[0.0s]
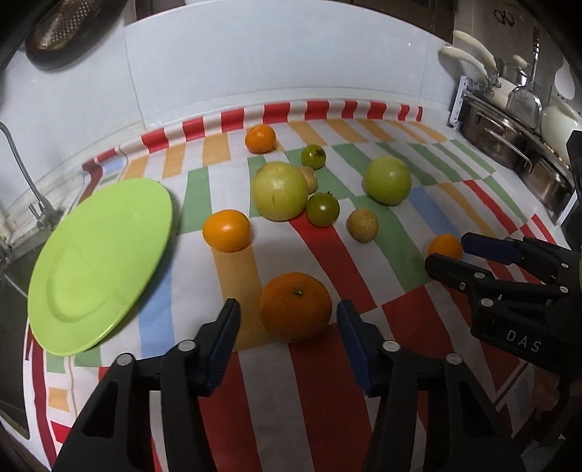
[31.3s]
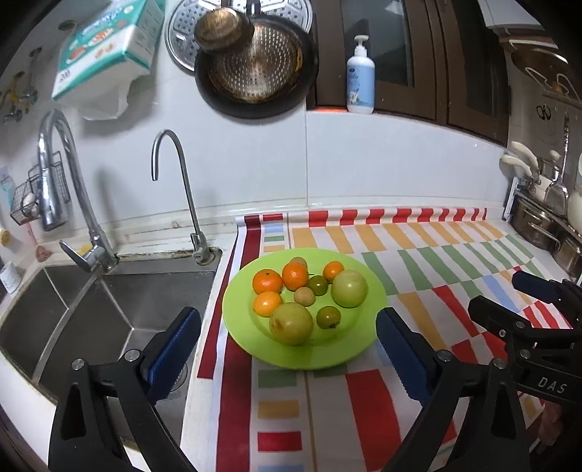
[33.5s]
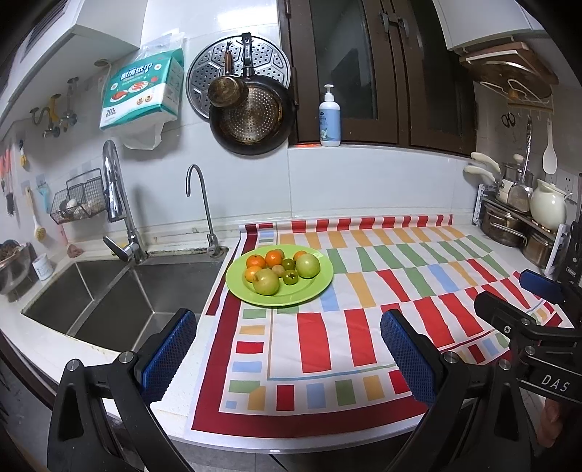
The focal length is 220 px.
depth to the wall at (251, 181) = 61 centimeters.
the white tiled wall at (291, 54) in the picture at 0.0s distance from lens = 27 centimeters.
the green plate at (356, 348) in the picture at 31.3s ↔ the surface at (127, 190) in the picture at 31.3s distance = 56 centimeters.
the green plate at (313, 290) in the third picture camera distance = 39 centimeters.
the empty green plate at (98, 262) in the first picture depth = 16 centimeters.
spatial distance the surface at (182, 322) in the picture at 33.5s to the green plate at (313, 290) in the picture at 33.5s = 32 centimeters.
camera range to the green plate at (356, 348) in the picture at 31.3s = 22 centimeters.
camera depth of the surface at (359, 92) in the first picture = 35 centimeters.
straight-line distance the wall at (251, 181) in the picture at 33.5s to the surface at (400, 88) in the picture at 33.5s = 59 centimeters.
